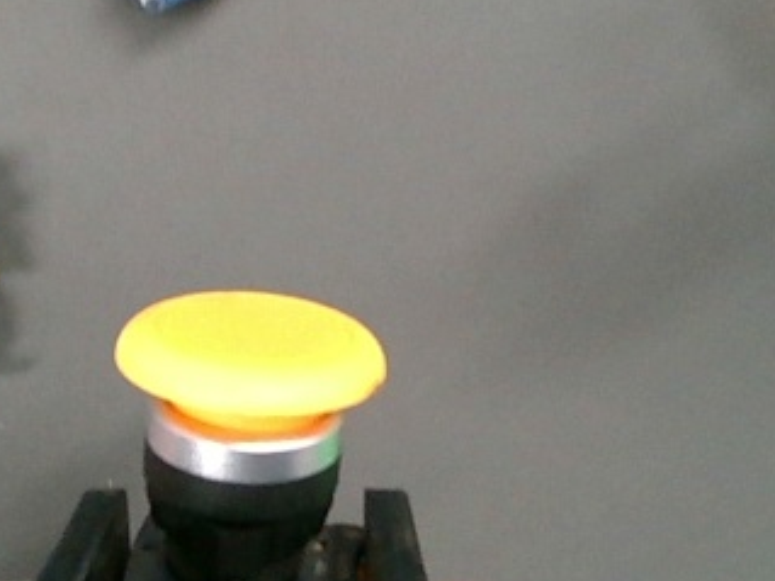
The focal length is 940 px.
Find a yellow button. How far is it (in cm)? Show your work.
Location: (249, 360)
Edges: (117, 362), (385, 362)
Apparent span = 385 − 117 = 268 px
Real span ≈ 3.7 cm
Depth = focal length × real span ÷ apparent span = 940 × 3.7 ÷ 268 = 13.0 cm
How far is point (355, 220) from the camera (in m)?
0.333
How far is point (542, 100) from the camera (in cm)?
32.9
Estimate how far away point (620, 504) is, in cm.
36.3
